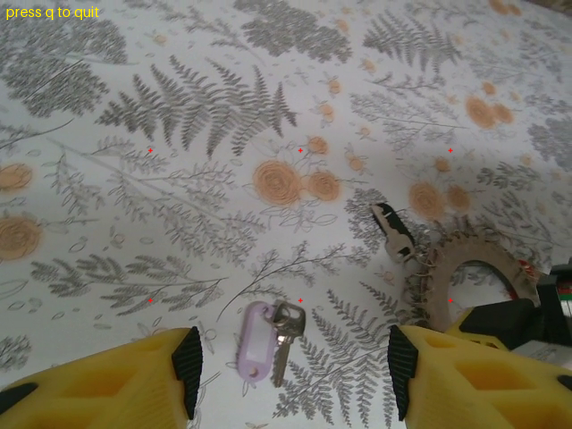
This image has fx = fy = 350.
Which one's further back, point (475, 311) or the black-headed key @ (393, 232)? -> The black-headed key @ (393, 232) is deeper.
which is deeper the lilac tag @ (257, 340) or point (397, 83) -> I think point (397, 83).
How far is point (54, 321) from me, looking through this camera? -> About 19.3 cm.
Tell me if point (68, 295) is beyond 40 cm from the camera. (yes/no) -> No.
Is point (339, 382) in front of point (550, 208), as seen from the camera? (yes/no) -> Yes.
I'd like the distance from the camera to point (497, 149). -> Somewhere near 39.9 cm.
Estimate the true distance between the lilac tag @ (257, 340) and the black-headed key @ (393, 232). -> approx 14.7 cm
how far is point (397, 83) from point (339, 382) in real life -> Approximately 31.0 cm.
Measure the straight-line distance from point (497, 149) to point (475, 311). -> About 24.4 cm, straight-line.
